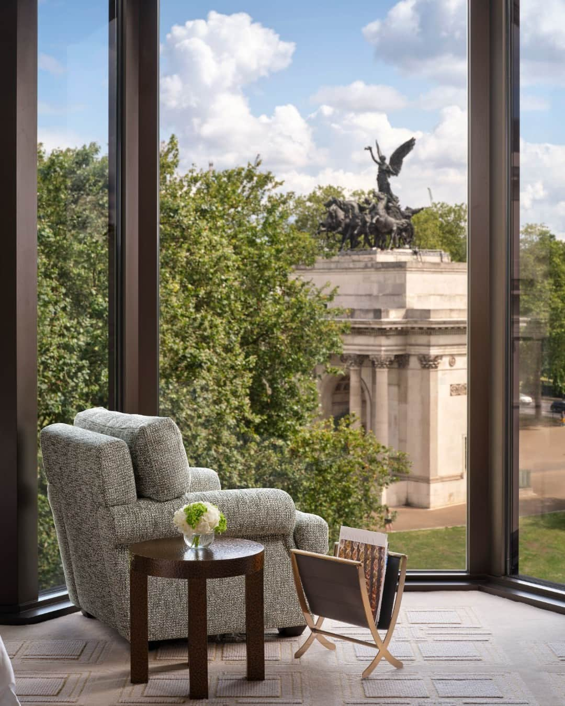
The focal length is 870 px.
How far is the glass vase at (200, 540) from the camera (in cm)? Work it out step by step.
Endpoints: (183, 539), (214, 538)
True size: about 11.0 cm
Size in pixels = sqrt((214 - 183)^2 + (539 - 538)^2) = 31 px
Distance from the camera = focal length * true size / size in pixels = 870 * 11.0 / 31 = 308.7 cm
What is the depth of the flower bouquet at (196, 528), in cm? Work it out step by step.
Endpoints: (173, 523), (227, 523)
True size: about 18.5 cm
Size in pixels = 227 - 173 = 54 px
Distance from the camera = focal length * true size / size in pixels = 870 * 18.5 / 54 = 298.1 cm
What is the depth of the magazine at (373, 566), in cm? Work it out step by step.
Endpoints: (386, 534), (375, 622)
True size: about 34.2 cm
Size in pixels = sqrt((386 - 375)^2 + (622 - 534)^2) = 89 px
Distance from the camera = focal length * true size / size in pixels = 870 * 34.2 / 89 = 334.3 cm
